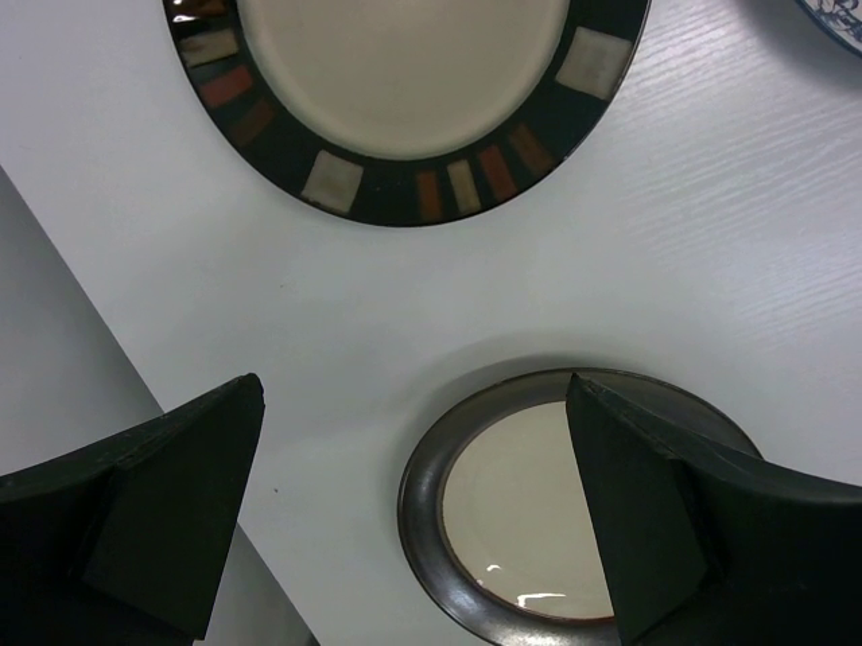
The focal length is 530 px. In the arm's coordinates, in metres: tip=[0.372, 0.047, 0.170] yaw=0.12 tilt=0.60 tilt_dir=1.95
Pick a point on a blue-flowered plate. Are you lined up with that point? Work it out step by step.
Blue-flowered plate: at (839, 23)
Spot straight below the gripper: (470, 276)
Offset right in the image ≈ 0.157 m
Offset up in the image ≈ 0.117 m
Image right, in the arm's axes = (cos(yaw), sin(yaw)) = (cos(0.12), sin(0.12)) = (0.993, 0.120)
Image up, in the arm's axes = (-sin(yaw), cos(yaw)) = (-0.120, 0.993)
Move = offset right · image right + offset up · image up = 0.157 · (0.993, 0.120) + 0.117 · (-0.120, 0.993) = (0.142, 0.135) m
Goal = tip + move = (0.372, 0.047) + (0.142, 0.135) = (0.514, 0.182) m
Distance to move = √(0.142² + 0.135²) = 0.196 m
Lined up (within 0.02 m)? 0.196 ≥ 0.02, so no
